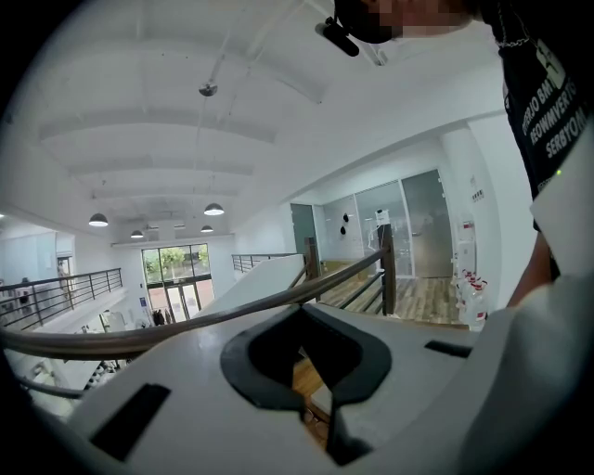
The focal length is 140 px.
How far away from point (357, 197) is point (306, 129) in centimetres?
241.5

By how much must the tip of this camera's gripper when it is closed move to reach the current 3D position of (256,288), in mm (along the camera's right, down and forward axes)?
(-637, 708, 1846)

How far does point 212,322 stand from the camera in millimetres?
346

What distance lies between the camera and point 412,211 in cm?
283.0

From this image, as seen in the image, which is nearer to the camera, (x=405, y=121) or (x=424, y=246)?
(x=405, y=121)

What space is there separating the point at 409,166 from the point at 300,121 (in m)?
2.703

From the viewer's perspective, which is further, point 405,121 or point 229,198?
point 229,198

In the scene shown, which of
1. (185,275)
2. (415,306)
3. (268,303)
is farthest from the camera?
(185,275)

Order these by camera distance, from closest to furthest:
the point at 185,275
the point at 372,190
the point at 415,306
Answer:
the point at 415,306 < the point at 372,190 < the point at 185,275

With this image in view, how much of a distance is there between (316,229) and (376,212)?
1944 mm

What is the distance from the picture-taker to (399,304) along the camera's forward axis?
195.4 cm

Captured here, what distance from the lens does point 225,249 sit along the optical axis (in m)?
6.193

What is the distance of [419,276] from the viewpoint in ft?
9.116

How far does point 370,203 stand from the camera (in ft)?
11.889

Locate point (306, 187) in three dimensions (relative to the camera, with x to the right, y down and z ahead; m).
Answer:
(0.138, -0.913, 2.550)

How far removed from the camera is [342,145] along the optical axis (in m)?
1.824

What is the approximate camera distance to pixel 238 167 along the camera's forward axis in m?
3.934

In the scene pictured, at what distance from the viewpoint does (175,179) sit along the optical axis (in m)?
3.428

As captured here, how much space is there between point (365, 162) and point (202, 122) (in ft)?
10.450

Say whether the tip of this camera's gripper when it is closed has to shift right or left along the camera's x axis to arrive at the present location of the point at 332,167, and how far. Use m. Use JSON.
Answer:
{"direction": "right", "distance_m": 0.504}

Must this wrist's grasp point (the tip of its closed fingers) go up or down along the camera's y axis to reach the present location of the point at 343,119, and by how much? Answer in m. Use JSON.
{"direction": "up", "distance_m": 1.835}

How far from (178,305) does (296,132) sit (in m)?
8.232

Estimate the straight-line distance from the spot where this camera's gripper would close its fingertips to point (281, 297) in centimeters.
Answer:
46.2

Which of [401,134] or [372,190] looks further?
[372,190]

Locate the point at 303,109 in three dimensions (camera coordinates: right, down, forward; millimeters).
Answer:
(92, -2545, 2257)

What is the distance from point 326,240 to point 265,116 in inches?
158.23

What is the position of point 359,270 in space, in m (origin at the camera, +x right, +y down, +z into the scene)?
(0.433, 0.245, 0.951)
